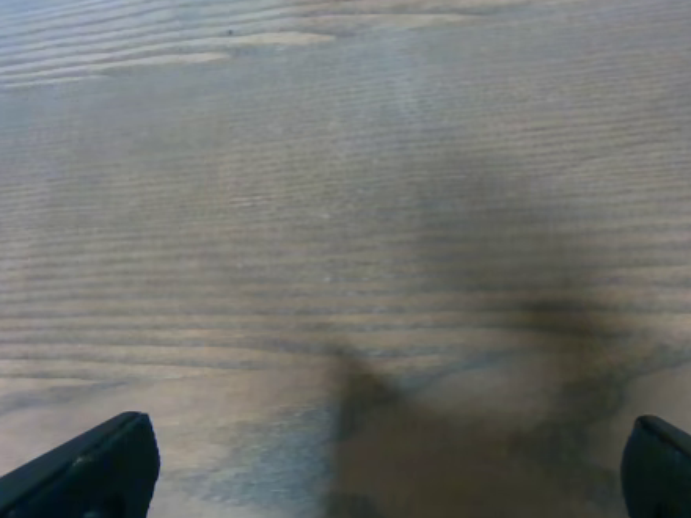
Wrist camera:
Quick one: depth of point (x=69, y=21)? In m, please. Approximately 0.345 m.
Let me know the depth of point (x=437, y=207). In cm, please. 21.3 cm, roughly.
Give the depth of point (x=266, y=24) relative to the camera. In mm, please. Its depth is about 299 mm.
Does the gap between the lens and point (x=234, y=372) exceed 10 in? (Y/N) N
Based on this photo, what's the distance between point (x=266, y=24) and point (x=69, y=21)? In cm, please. Close to 14.3 cm.
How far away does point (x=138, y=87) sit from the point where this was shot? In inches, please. Close to 11.6 in.
